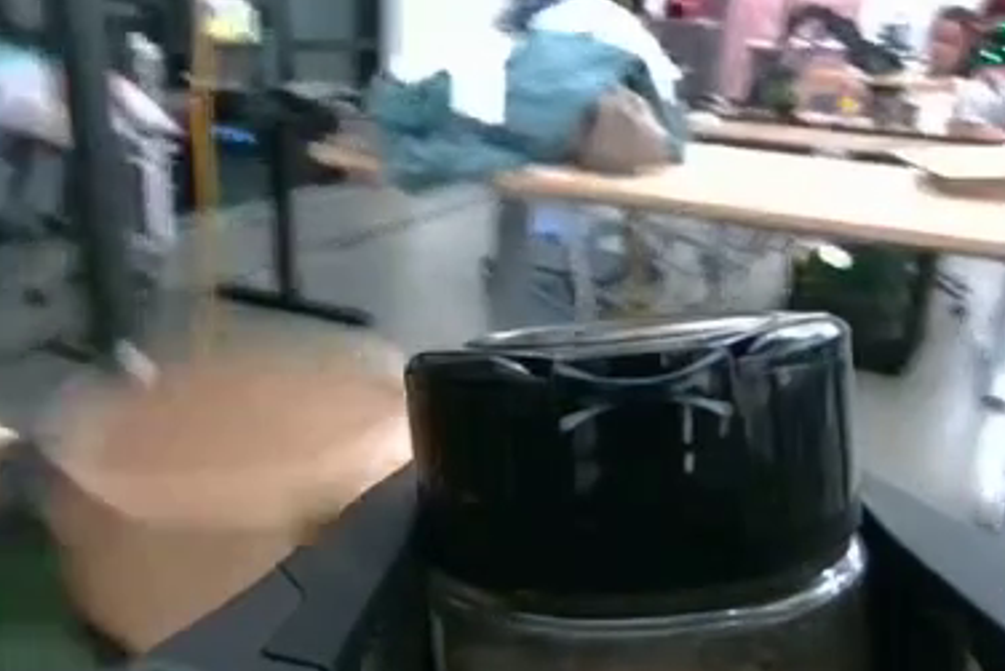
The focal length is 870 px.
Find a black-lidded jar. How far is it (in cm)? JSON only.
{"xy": [634, 445], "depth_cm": 7.2}
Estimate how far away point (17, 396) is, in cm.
242.2
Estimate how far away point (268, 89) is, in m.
2.582
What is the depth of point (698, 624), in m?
0.072
